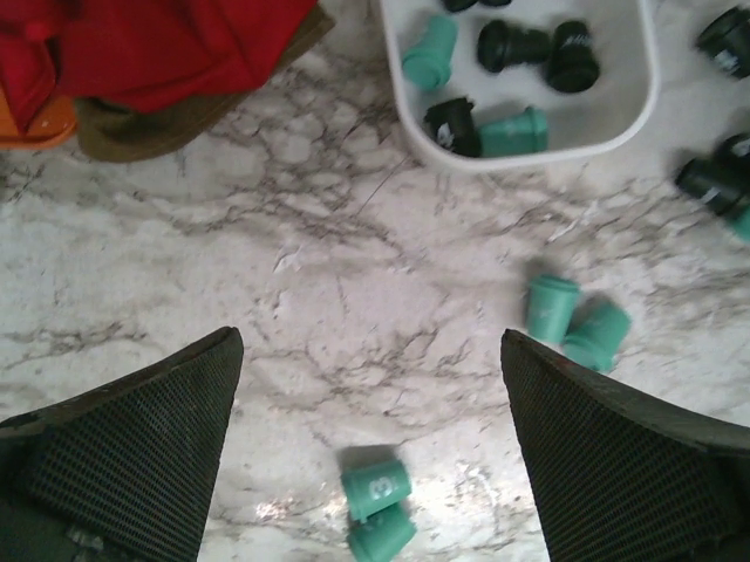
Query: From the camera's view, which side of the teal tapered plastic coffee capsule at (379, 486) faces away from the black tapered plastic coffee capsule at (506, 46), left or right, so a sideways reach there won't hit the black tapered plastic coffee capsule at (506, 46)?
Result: left
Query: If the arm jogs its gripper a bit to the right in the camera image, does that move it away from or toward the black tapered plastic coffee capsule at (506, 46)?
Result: toward
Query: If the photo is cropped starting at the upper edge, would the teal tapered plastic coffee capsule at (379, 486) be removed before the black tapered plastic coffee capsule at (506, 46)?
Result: no
